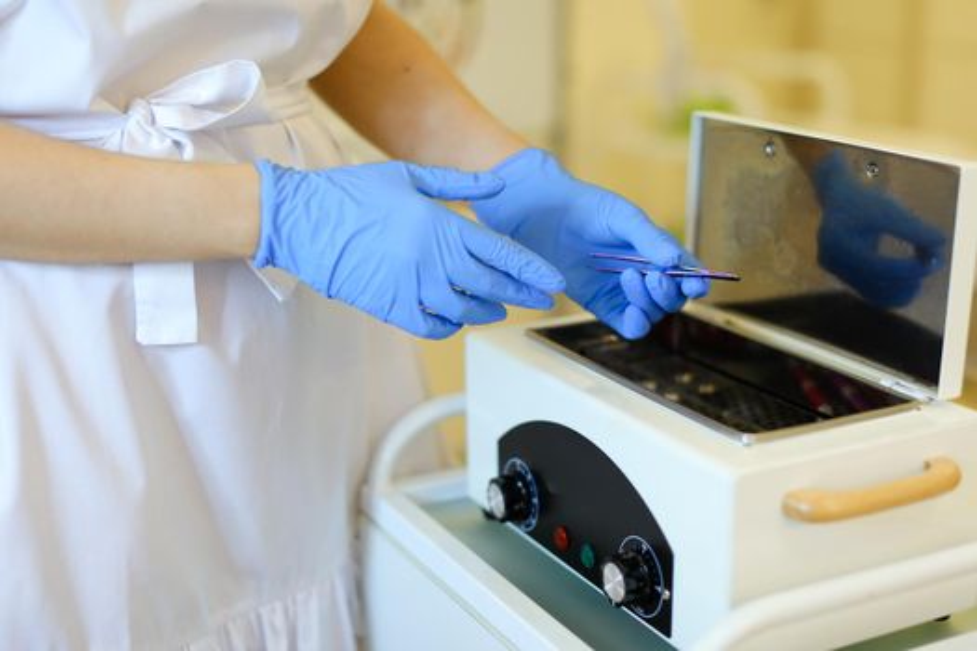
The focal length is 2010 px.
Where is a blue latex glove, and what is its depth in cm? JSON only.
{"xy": [399, 246], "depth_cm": 128.5}
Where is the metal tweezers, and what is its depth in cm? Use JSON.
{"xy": [665, 270], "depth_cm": 134.4}
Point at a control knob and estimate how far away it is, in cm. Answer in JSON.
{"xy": [635, 579], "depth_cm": 126.1}
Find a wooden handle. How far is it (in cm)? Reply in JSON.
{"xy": [871, 495], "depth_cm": 118.9}
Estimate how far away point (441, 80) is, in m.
1.588
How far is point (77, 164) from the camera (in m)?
1.264
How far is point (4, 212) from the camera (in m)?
1.248
